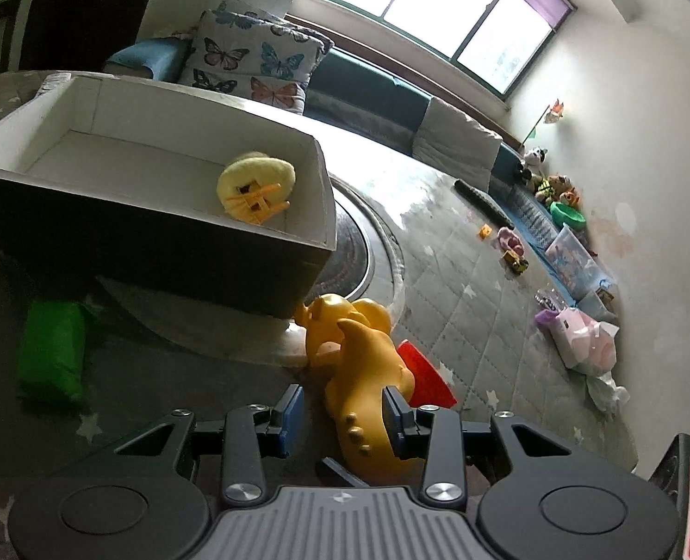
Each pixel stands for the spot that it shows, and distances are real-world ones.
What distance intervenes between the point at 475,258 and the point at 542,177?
2.249 m

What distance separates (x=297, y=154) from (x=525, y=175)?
2330 millimetres

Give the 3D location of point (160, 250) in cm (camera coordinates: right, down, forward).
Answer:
(-10.8, -1.9, 18.1)

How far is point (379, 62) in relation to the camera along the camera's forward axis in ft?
6.370

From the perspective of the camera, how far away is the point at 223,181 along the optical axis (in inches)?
10.07

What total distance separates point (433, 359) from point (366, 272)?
10.6 cm

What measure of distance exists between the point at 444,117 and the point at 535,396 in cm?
188.9

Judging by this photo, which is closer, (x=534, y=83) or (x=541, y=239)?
(x=541, y=239)

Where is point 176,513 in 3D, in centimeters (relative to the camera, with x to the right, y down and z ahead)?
(-3.1, 4.2, 4.6)

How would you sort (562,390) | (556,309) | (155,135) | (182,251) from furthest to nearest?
(556,309) > (562,390) > (155,135) > (182,251)

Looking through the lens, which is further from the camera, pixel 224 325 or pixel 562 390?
pixel 562 390

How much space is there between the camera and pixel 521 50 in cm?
221.7

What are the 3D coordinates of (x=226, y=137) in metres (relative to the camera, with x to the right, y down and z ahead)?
(-0.119, -0.147, 0.315)

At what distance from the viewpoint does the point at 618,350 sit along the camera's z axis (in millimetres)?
1501

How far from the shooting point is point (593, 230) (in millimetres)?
1784

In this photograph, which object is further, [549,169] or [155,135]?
[549,169]

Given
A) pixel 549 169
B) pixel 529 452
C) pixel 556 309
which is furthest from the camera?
pixel 549 169

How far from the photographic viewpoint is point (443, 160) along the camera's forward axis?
1912 millimetres

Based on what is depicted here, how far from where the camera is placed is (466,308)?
372mm

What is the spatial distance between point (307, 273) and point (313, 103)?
173.9 centimetres

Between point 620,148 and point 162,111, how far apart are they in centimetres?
248.3

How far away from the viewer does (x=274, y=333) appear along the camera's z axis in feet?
0.757

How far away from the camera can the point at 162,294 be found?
0.678 feet
